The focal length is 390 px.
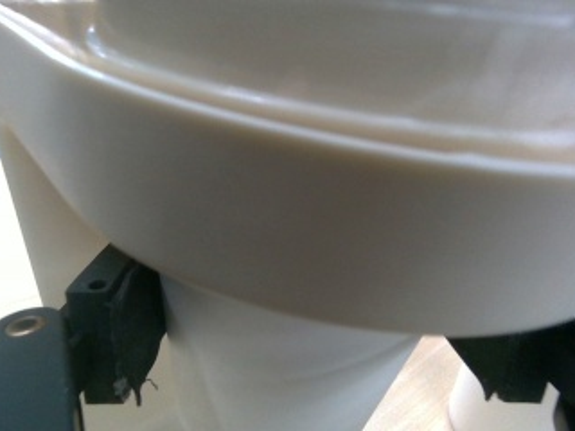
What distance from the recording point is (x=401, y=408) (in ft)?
0.724

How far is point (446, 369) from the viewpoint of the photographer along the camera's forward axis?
24.8 cm

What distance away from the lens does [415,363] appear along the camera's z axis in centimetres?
24.9

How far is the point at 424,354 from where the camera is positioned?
0.838 feet

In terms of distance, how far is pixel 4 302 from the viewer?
24.6cm

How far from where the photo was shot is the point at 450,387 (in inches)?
9.32
